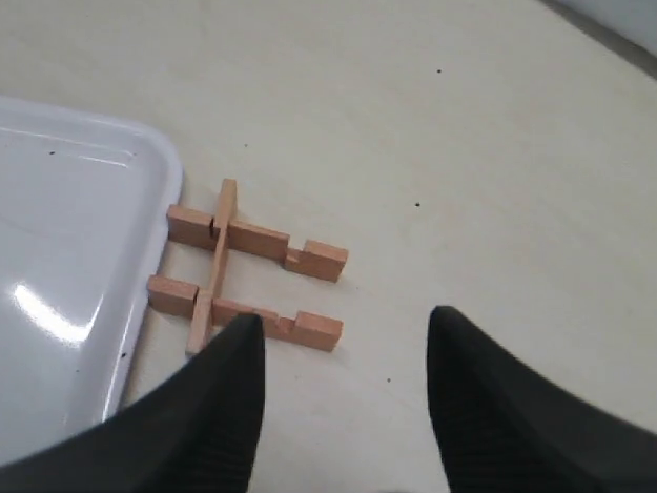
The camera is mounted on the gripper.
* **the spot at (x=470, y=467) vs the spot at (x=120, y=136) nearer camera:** the spot at (x=470, y=467)
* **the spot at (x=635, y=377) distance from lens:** 25.8 centimetres
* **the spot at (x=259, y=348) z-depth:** 10.9 centimetres
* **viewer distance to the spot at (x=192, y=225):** 22.8 centimetres
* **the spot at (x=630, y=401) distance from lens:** 25.3 centimetres
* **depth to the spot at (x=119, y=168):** 24.5 centimetres
